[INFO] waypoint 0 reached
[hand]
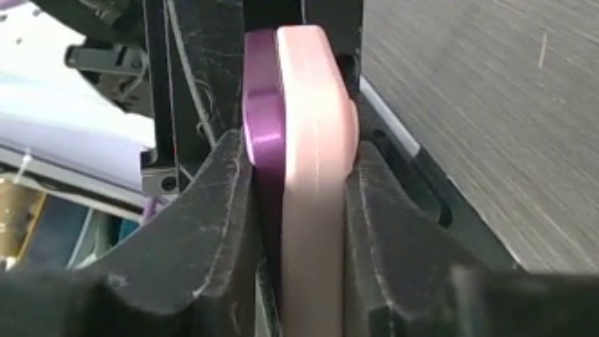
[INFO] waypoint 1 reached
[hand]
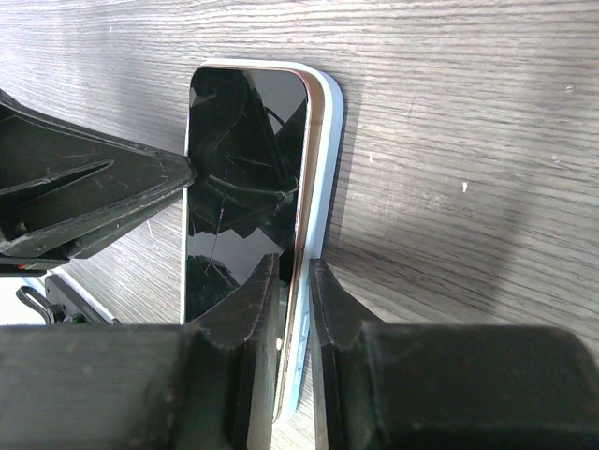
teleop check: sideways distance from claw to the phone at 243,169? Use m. 0.021 m to the left
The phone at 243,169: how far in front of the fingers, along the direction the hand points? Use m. Approximately 0.035 m
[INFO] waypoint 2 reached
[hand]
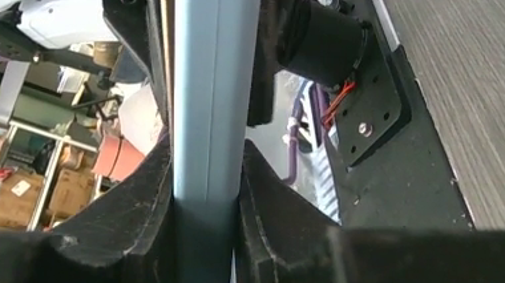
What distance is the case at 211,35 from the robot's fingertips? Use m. Approximately 0.077 m
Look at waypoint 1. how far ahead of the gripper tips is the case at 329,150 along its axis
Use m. Approximately 0.023 m
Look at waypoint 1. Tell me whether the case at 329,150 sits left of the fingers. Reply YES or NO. NO
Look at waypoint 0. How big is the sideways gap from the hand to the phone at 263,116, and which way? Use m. 0.006 m to the left
